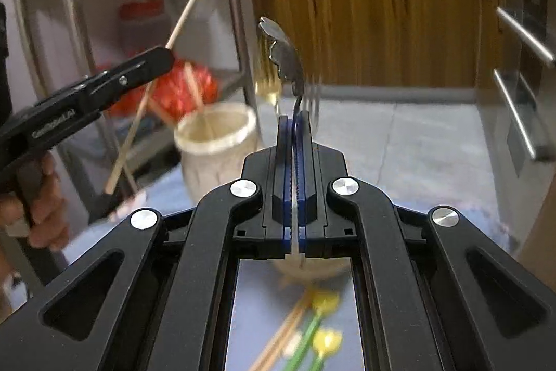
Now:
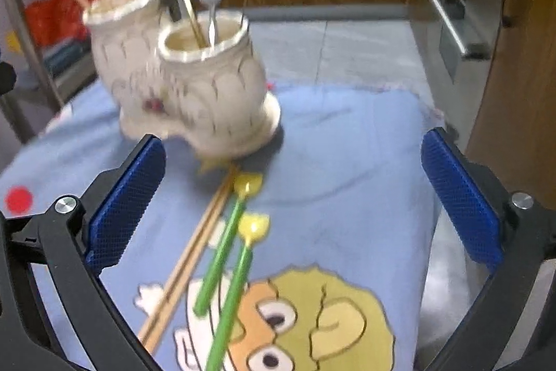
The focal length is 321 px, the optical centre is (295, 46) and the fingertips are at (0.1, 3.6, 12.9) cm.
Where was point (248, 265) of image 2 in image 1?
out of view
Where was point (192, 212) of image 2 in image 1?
[270, 320]
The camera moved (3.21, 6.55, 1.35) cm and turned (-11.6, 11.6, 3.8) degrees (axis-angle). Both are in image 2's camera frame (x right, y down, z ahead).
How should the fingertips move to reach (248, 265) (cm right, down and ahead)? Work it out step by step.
Match in image 1: out of view, so can't triangulate
Estimated depth ≈ 18.6 cm
Right of the camera ≈ -3.4 cm
Down from the camera ≈ 15.5 cm
Offset = (right, down, depth) - fingertips = (-3.4, 15.5, 18.6) - (0.1, 3.6, 12.9) = (-3.5, 11.9, 5.7) cm
If I closed now, would that point be between the fingertips? no
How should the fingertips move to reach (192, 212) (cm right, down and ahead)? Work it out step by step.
Match in image 1: (270, 320)
Lens distortion: too large to triangulate
Estimated depth ≈ 23.1 cm
Right of the camera ≈ -8.6 cm
Down from the camera ≈ 13.8 cm
Offset = (right, down, depth) - fingertips = (-8.6, 13.8, 23.1) - (0.1, 3.6, 12.9) = (-8.7, 10.2, 10.2) cm
If I closed now, would that point be between the fingertips? no
